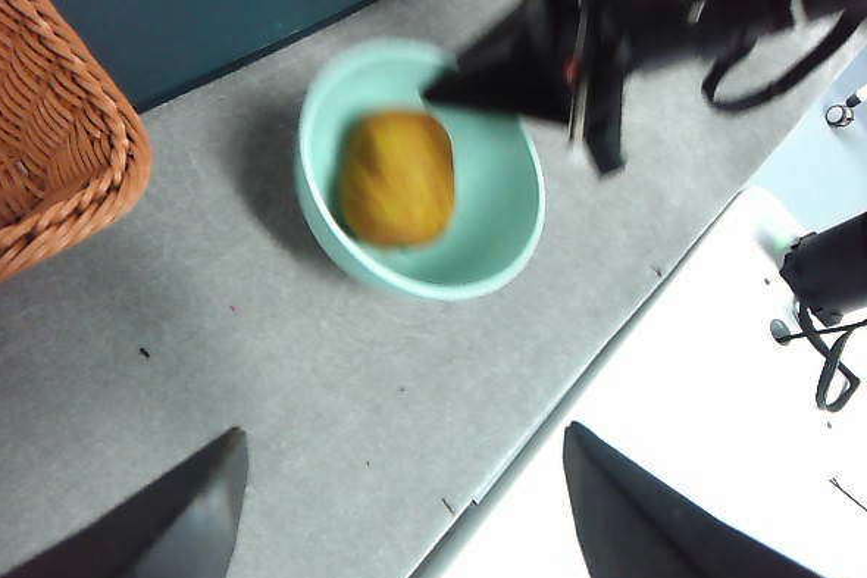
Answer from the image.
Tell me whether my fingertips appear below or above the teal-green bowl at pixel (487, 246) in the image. Below.
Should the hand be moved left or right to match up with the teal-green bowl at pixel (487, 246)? Right.
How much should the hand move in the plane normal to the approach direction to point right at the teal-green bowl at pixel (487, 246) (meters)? Right by 0.041 m and down by 0.034 m.
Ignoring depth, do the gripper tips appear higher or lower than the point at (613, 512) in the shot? Higher.
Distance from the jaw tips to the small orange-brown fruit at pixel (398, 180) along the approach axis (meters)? About 0.213 m.
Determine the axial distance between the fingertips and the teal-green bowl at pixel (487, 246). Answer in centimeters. About 23.3 cm.
